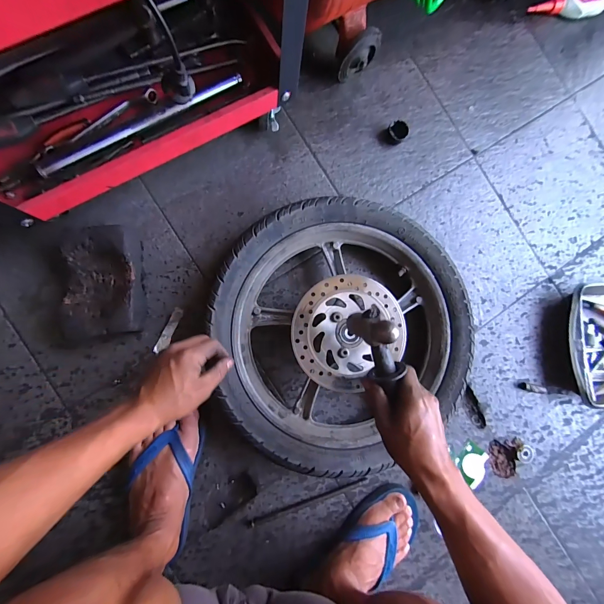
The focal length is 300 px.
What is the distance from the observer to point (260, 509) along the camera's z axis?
52.1 centimetres

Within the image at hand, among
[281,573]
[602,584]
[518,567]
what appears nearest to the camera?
[518,567]

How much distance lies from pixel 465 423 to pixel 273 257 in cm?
48.2

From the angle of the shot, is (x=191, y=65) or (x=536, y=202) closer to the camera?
(x=191, y=65)

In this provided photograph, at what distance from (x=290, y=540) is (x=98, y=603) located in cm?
40.0

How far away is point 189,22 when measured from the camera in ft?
1.568

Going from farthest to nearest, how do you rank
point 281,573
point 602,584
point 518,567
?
point 602,584
point 281,573
point 518,567

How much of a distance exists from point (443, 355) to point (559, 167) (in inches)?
19.99

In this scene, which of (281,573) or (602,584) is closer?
(281,573)

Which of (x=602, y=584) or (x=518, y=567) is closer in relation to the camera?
(x=518, y=567)

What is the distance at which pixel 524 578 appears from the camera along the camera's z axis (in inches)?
11.42

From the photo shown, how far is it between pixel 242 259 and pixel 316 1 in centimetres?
36.9

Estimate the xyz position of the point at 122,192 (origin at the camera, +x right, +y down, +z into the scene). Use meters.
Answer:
(-0.312, -0.191, 0.526)

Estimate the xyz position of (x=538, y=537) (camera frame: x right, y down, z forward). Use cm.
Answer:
(45.5, 45.3, 58.1)

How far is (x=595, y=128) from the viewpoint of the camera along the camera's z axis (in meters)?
0.675

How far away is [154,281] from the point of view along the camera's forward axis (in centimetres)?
52.6

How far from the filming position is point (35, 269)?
0.497 metres

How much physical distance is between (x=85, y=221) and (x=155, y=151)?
17.0 cm

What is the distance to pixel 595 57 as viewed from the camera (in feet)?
2.276

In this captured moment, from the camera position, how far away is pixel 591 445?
609 mm

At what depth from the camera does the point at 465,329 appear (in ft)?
1.702

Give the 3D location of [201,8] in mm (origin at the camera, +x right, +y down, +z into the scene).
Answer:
(-159, -464, 478)

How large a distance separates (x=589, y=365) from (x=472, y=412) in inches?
9.49
